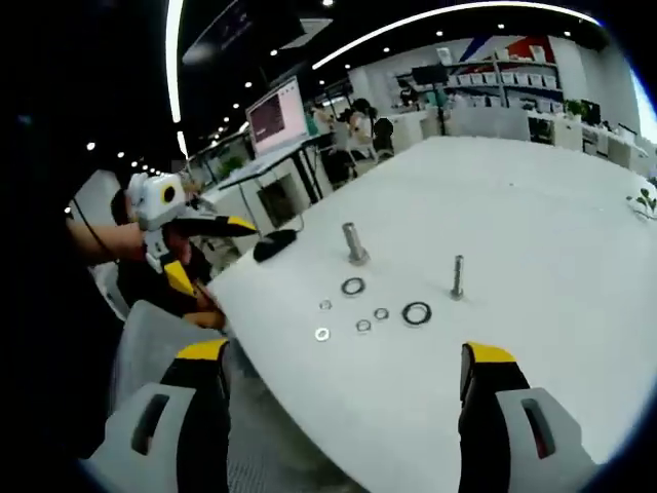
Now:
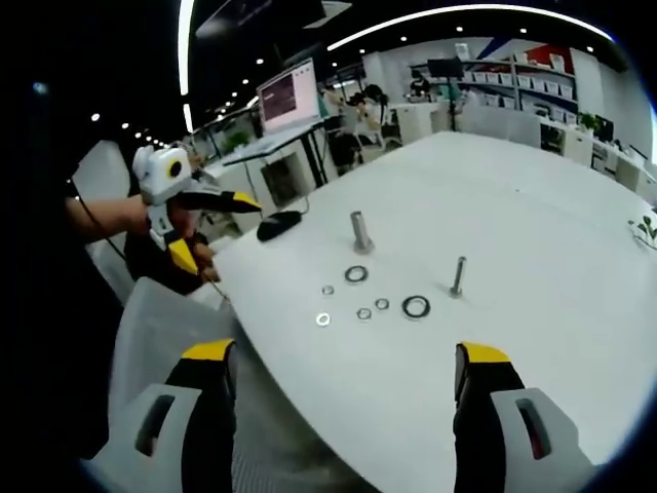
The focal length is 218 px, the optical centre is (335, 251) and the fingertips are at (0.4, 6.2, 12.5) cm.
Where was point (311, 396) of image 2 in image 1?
[313, 414]
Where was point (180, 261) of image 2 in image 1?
[176, 283]
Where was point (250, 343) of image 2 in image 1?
[250, 362]
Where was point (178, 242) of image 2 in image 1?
[173, 264]
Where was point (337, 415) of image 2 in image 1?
[340, 431]
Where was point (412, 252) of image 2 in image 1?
[408, 258]
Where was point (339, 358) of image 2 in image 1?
[340, 373]
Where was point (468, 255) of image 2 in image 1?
[465, 253]
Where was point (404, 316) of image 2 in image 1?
[405, 324]
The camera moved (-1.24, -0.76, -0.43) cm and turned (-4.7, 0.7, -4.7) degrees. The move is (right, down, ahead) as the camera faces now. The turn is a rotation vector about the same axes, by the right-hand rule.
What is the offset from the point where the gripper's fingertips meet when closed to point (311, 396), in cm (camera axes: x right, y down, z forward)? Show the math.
In image 1: (313, 414)
Lens distortion: too large to triangulate
Estimated depth ≈ 19.5 cm
Right of the camera ≈ -2.6 cm
Down from the camera ≈ 15.6 cm
From the fingertips = (right, down, depth) - fingertips = (-2.6, 15.6, 19.5) - (0.4, 6.2, 12.5) = (-3.0, 9.4, 7.0) cm
Would closing now pinch that exact spot? no
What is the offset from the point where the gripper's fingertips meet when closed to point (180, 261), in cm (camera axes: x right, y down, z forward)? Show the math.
In image 1: (176, 283)
Lens distortion: too large to triangulate
Estimated depth ≈ 19.9 cm
Right of the camera ≈ -17.4 cm
Down from the camera ≈ 1.1 cm
From the fingertips = (right, down, depth) - fingertips = (-17.4, 1.1, 19.9) - (0.4, 6.2, 12.5) = (-17.8, -5.1, 7.4) cm
Would closing now pinch that exact spot? no
